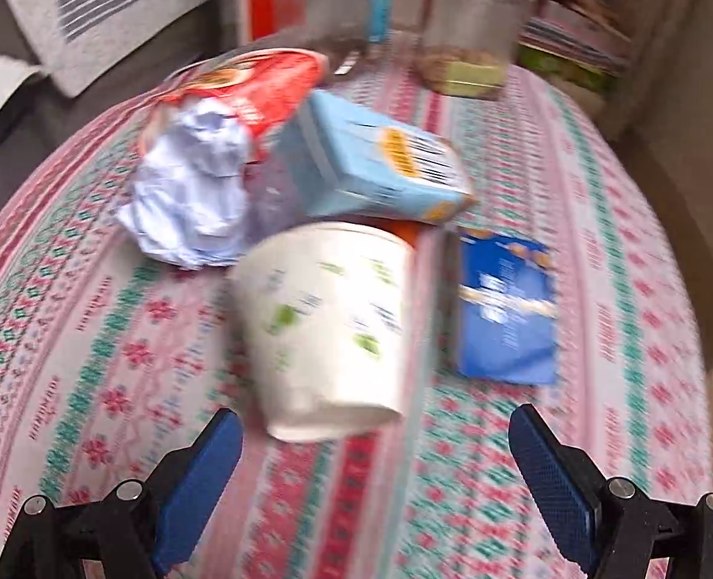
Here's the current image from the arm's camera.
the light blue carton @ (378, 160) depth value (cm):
15
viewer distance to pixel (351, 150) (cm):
14
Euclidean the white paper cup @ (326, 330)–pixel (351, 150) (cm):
7
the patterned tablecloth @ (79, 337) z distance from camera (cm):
18
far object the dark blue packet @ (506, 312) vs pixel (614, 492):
dark blue packet @ (506, 312)
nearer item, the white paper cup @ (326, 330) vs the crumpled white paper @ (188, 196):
white paper cup
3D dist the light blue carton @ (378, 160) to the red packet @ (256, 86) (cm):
10
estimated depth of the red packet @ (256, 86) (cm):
19
